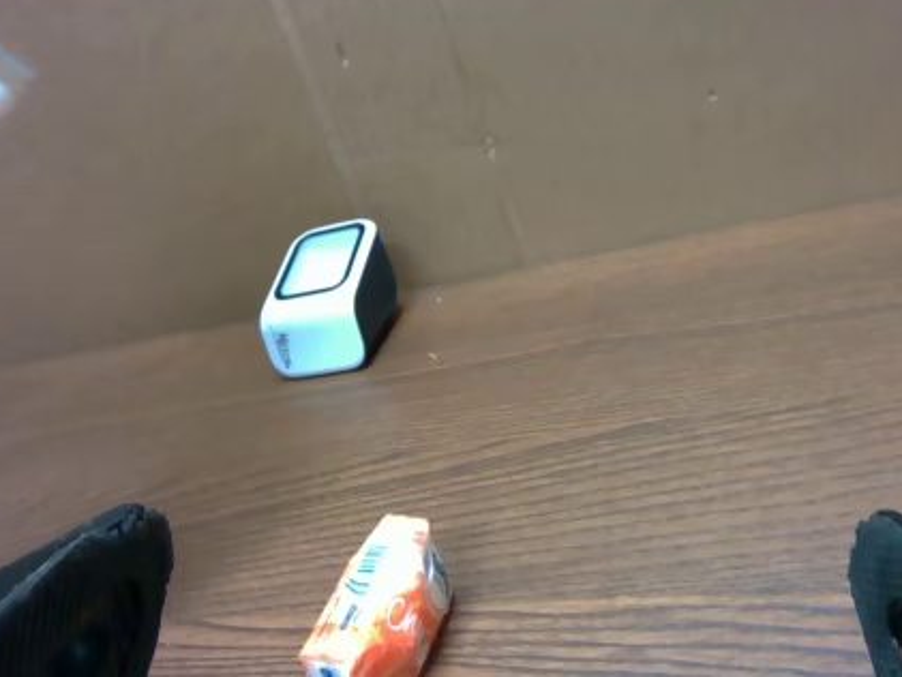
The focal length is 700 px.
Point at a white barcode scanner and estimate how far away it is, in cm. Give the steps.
Location: (326, 320)
Edges: (261, 313), (396, 286)
Size in the image = √((396 - 261)² + (313 - 286)²) = 138 px
Actual size ≈ 11.7 cm
Distance = focal length × actual size / size in the image = 700 × 11.7 / 138 = 59.3 cm
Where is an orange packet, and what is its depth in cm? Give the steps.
Location: (388, 603)
Edges: (340, 583), (435, 635)
Size in the image = √((435 - 340)² + (635 - 583)²) = 108 px
Actual size ≈ 4.7 cm
Distance = focal length × actual size / size in the image = 700 × 4.7 / 108 = 30.5 cm
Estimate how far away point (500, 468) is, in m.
0.407
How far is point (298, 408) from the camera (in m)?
0.542
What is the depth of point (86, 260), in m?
0.770
